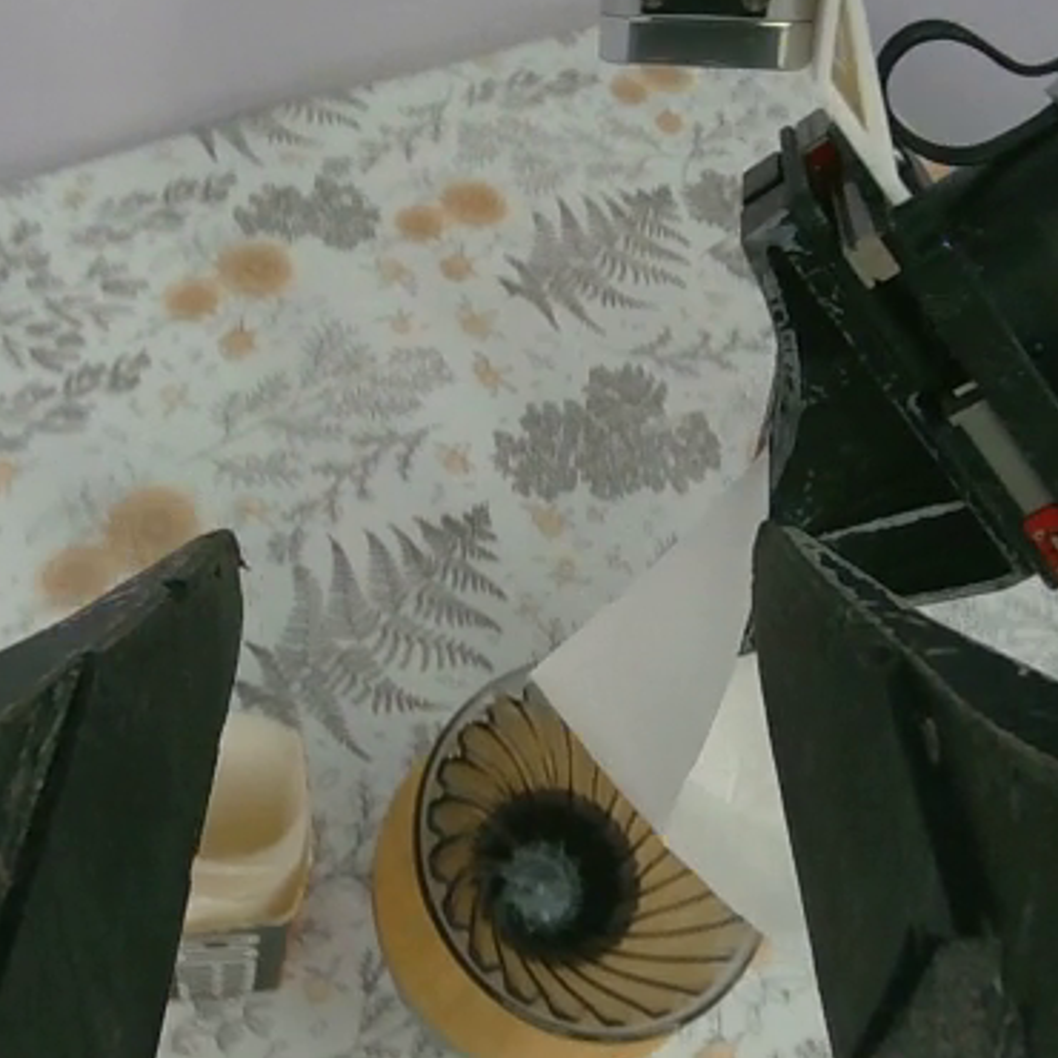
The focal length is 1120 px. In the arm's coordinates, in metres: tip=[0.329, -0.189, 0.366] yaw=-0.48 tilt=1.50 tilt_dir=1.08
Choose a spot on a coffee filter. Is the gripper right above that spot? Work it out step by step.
Coffee filter: at (676, 644)
Spot straight below the gripper: (327, 1003)
Error right in the picture ≈ 0.062 m
Error up in the picture ≈ 0.040 m
Picture right, in the arm's axes = (cos(yaw), sin(yaw)) = (cos(-0.48), sin(-0.48)) = (0.887, -0.462)
Picture up, in the arm's axes = (-sin(yaw), cos(yaw)) = (0.462, 0.887)
Move = error right × picture right + error up × picture up = 0.062 × (0.887, -0.462) + 0.040 × (0.462, 0.887) = (0.073, 0.007) m
Goal = tip + move = (0.329, -0.189) + (0.073, 0.007) = (0.402, -0.182) m
Length of the move = √(0.073² + 0.007²) = 0.073 m
Lined up (within 0.02 m)? 0.073 ≥ 0.02, so no
